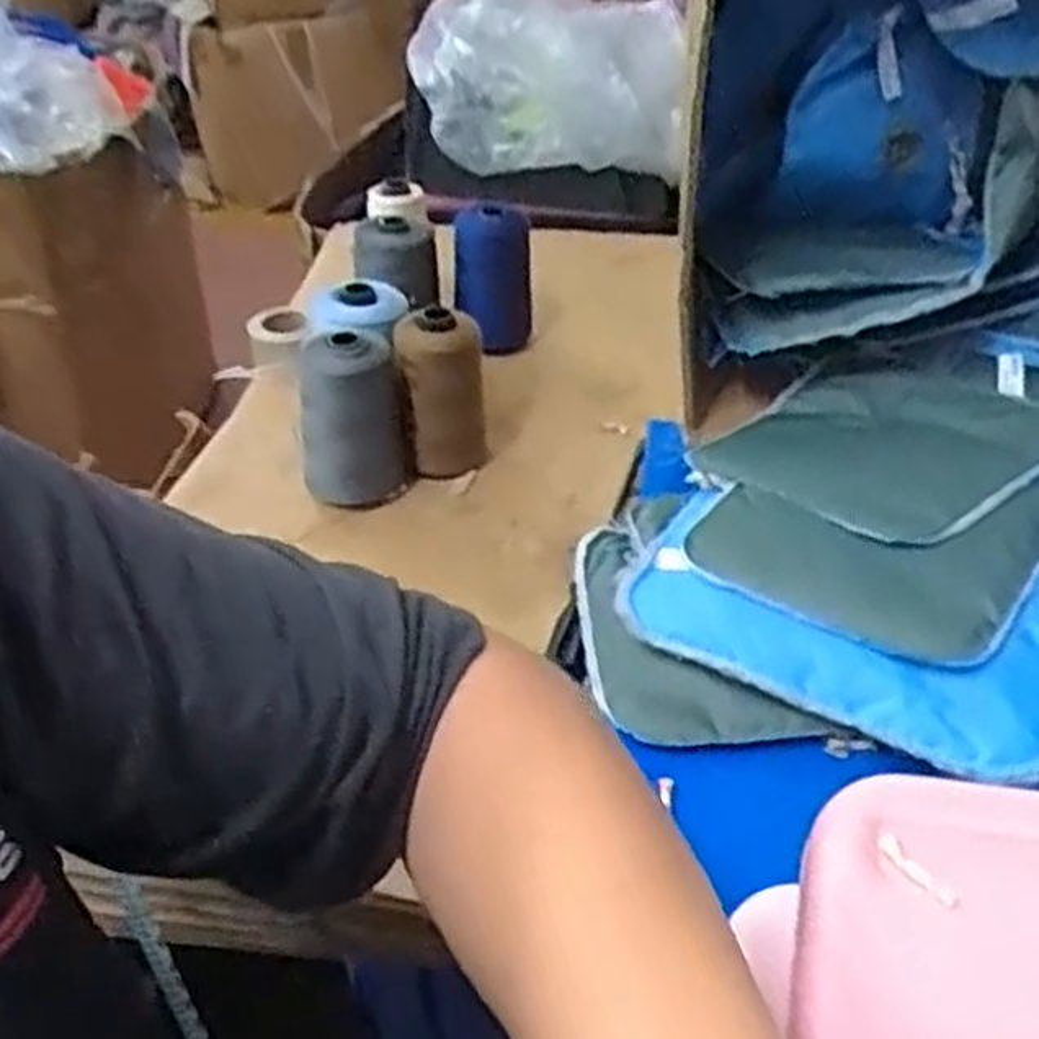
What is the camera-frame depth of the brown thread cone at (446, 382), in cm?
76.7
